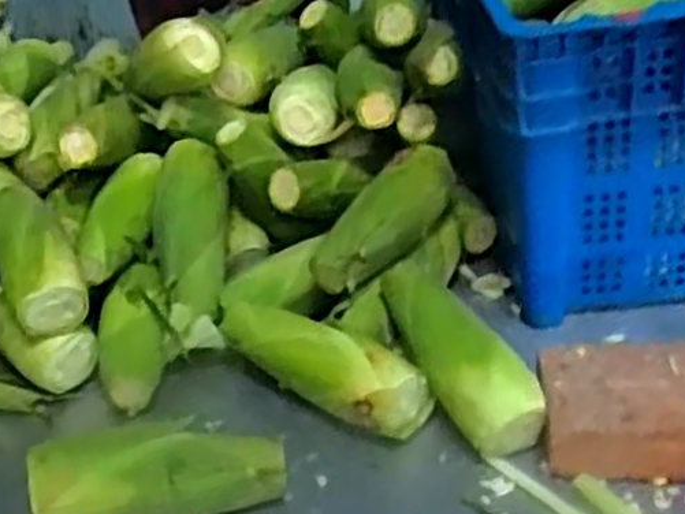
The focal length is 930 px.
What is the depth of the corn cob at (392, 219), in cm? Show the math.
Opposite edges: (319, 286), (448, 158)
Real span: about 18.1 cm
Span in pixels = sqrt((448 - 319)^2 + (286 - 158)^2) = 182 px
Depth = focal length * real span / span in pixels = 930 * 18.1 / 182 = 92.5 cm
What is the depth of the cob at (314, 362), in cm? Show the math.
Opposite edges: (225, 314), (429, 416)
Real span: about 20.5 cm
Span in pixels = sqrt((429 - 225)^2 + (416 - 314)^2) = 228 px
Depth = focal length * real span / span in pixels = 930 * 20.5 / 228 = 83.6 cm
